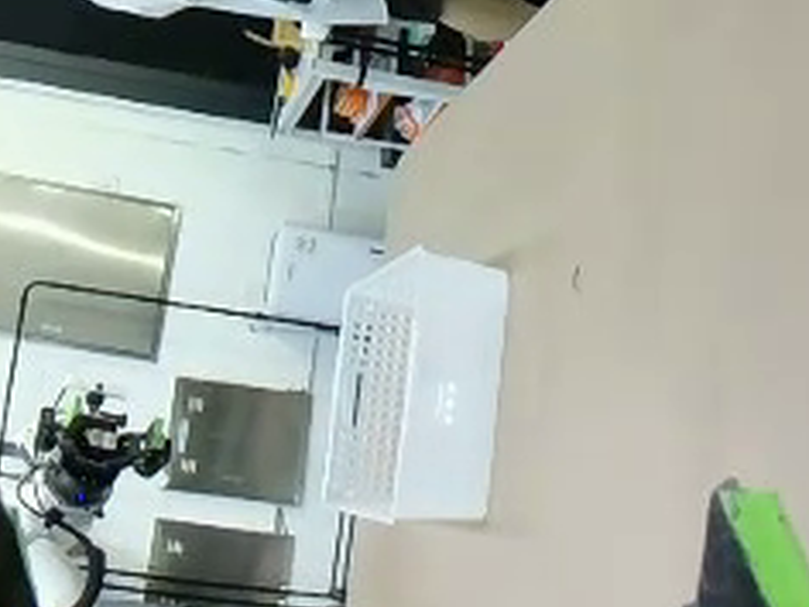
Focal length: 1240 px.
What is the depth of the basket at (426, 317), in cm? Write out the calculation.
Actual size ≈ 20.1 cm
Opposite edges: (403, 520), (429, 254)
Size in pixels = √((429 - 403)² + (520 - 254)²) = 267 px
Distance = focal length × actual size / size in pixels = 1240 × 20.1 / 267 = 93.3 cm
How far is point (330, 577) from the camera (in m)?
4.322
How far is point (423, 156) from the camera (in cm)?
129.1
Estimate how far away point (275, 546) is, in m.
4.315
